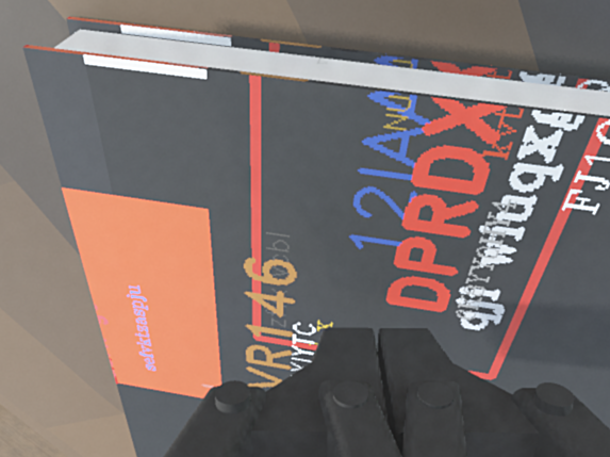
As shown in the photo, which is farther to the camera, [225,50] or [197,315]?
[197,315]

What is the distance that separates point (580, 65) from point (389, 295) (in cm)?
4.7

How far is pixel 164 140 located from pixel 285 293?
0.035 meters

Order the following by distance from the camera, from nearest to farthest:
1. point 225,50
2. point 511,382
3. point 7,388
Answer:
point 225,50
point 511,382
point 7,388

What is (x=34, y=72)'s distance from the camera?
3.20 inches

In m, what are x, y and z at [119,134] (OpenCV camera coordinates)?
(-0.029, -0.015, 0.086)

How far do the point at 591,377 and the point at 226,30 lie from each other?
89 millimetres

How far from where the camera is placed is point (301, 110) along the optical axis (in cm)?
7.8

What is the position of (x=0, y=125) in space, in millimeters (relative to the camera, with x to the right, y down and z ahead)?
(-58, -20, 105)

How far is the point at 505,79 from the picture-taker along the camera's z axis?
83 mm

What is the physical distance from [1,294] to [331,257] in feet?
0.305

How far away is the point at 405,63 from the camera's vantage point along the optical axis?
8.4 cm

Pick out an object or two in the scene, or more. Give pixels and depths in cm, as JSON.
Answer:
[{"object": "book", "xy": [347, 214], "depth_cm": 8.8}]

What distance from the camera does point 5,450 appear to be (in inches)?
94.89

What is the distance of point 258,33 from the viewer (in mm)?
86

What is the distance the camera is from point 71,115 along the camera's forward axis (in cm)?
8.5

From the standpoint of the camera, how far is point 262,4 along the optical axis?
0.272 feet
